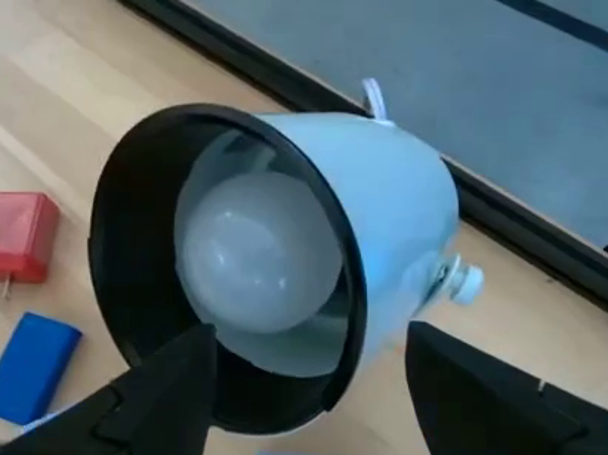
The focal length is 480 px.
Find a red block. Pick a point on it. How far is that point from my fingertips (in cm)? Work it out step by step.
Where the fingertips would meet: at (316, 344), depth ≈ 10.9 cm
Red block: at (11, 238), depth ≈ 30.3 cm
Ahead = object depth - fingertip depth = 30.3 - 10.9 = 19.4 cm
Right of the fingertips ≈ -17.4 cm
Down from the fingertips ≈ -3.4 cm
Total distance = √(ahead² + right² + down²) = √(19.4² + (-17.4)² + (-3.4)²) = 26.3 cm
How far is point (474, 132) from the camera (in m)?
1.338
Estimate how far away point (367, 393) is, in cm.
28.4
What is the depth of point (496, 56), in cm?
143.0
